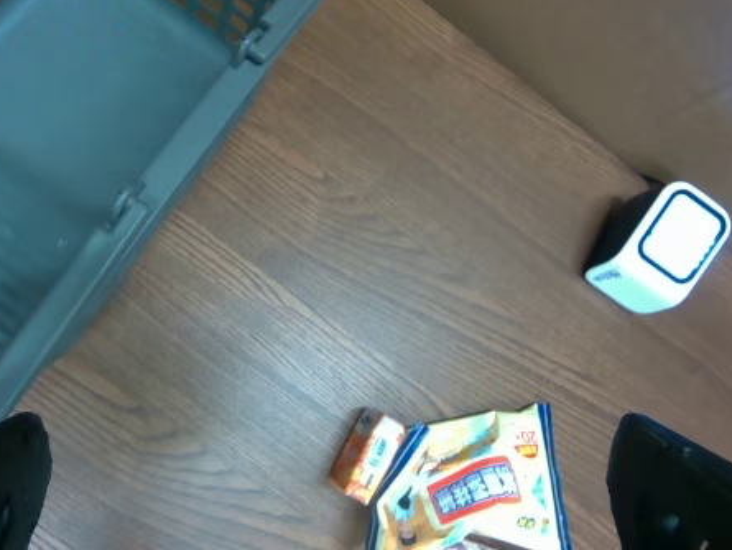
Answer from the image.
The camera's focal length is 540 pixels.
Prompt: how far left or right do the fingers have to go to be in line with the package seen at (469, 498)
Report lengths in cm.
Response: 13.4 to the right

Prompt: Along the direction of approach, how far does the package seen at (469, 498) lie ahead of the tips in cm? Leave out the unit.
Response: 26.4

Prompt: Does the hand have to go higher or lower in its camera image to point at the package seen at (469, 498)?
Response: down

